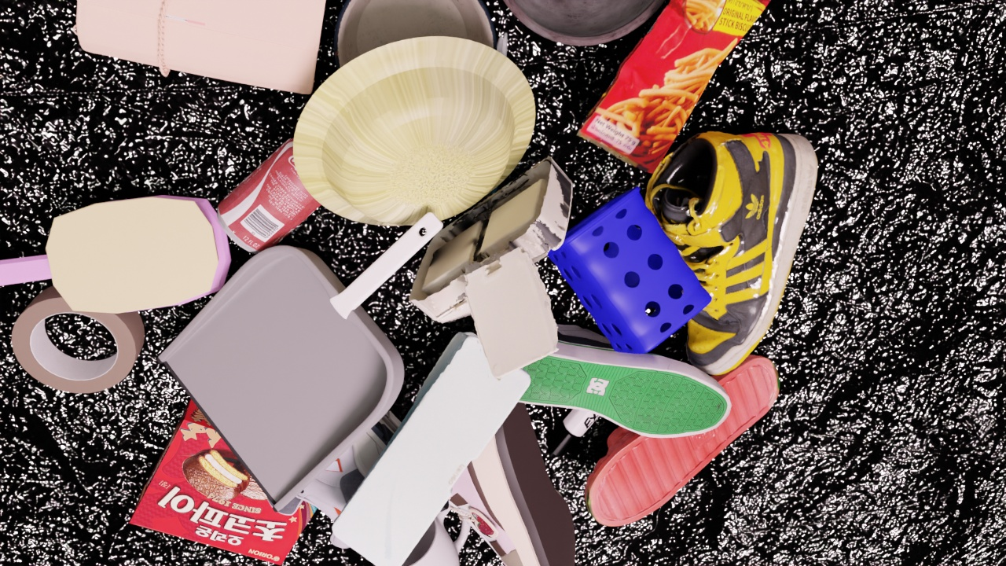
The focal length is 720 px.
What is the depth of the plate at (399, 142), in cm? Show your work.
Edges: (294, 131), (533, 130)
Physical size across the line of sight ≈ 17.7 cm
Apparent size = √((533 − 294)² + (131 − 130)²) = 239 px
Distance = focal length × physical size / apparent size = 720 × 17.7 / 239 = 53.3 cm
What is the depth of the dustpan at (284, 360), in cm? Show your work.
Edges: (434, 213), (221, 436)
Physical size across the line of sight ≈ 24.2 cm
Apparent size = √((434 − 221)² + (436 − 213)²) = 308 px
Distance = focal length × physical size / apparent size = 720 × 24.2 / 308 = 56.6 cm
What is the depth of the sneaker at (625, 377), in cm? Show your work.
Edges: (523, 368), (721, 423)
Physical size across the line of sight ≈ 19.6 cm
Apparent size = √((721 − 523)² + (423 − 368)²) = 205 px
Distance = focal length × physical size / apparent size = 720 × 19.6 / 205 = 68.8 cm
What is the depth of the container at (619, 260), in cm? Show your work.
Edges: (590, 214), (673, 333)
Physical size across the line of sight ≈ 12.4 cm
Apparent size = √((673 − 590)² + (333 − 214)²) = 145 px
Distance = focal length × physical size / apparent size = 720 × 12.4 / 145 = 61.6 cm
